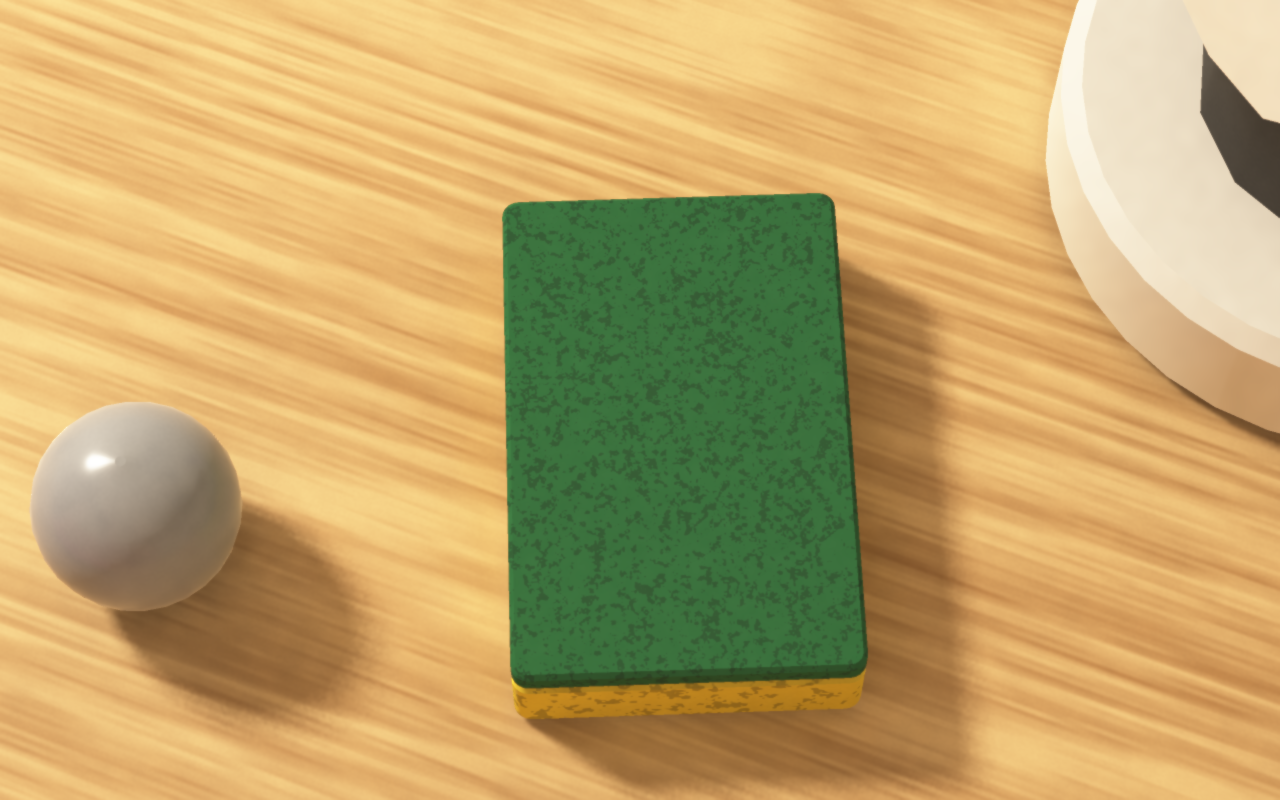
From the sponge seen at (679, 458), how far is the ball seen at (135, 506) in mm?
I get 110 mm.
How far back from the lens is the ball seen at (135, 506) in mm?
Close to 595 mm.
depth from camera for the sponge seen at (679, 458)
Use mm.
About 617 mm.
Need depth of pixel (539, 263) from the camera. Use mm.
I'd say 638 mm.
Depth estimate for pixel (726, 681), please. Use mm.
The depth is 601 mm.
